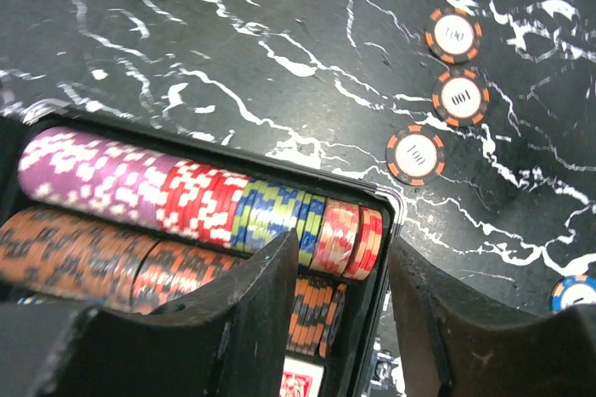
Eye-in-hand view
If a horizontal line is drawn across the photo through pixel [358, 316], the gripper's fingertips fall above it.
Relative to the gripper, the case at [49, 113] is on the left.
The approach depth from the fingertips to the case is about 7.3 centimeters.
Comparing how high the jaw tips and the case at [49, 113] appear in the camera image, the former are lower.
